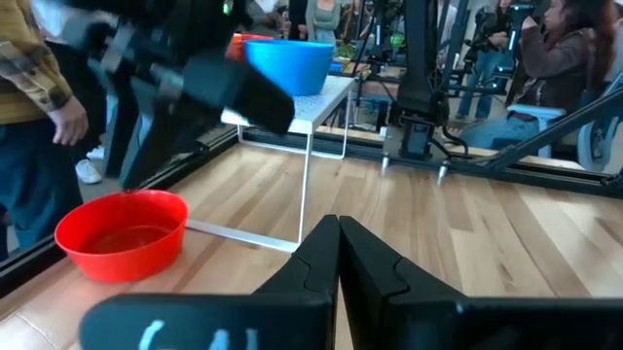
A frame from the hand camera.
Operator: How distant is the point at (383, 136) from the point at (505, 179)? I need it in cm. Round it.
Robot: 29 cm
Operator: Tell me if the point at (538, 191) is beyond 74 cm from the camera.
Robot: No
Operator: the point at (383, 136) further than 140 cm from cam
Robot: No
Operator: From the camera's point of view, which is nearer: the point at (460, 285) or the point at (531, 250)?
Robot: The point at (460, 285)
